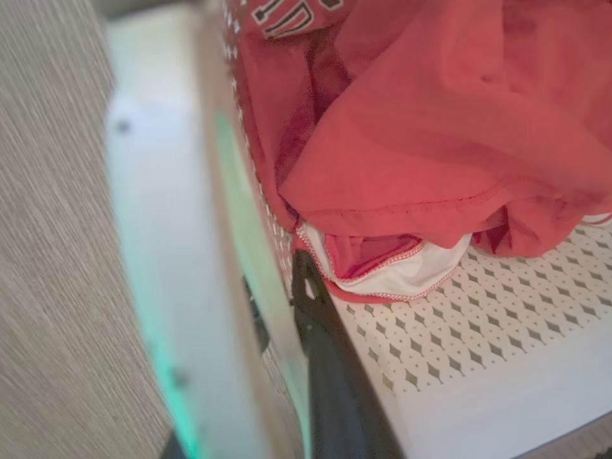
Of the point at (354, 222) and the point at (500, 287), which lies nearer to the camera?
the point at (354, 222)
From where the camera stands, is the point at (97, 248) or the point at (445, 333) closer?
the point at (445, 333)
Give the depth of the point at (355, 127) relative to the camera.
12.2 cm
